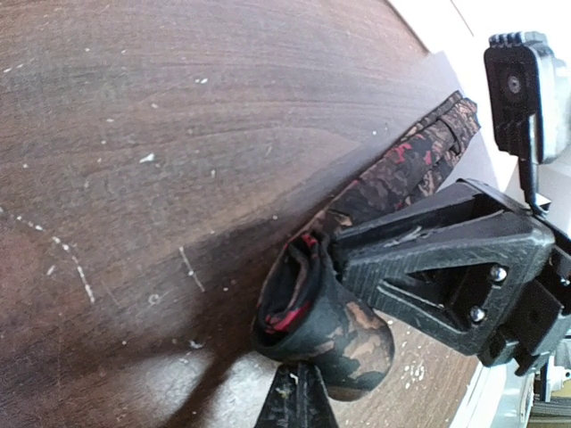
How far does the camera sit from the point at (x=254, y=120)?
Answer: Around 13.7 centimetres.
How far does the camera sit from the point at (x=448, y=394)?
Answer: Around 21.6 centimetres.
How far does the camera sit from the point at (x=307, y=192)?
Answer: Around 14.9 centimetres.
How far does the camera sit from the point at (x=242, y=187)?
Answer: Around 12.5 centimetres.
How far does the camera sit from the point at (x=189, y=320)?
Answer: Around 9.9 centimetres.
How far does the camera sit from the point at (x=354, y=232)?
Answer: Around 12.1 centimetres.
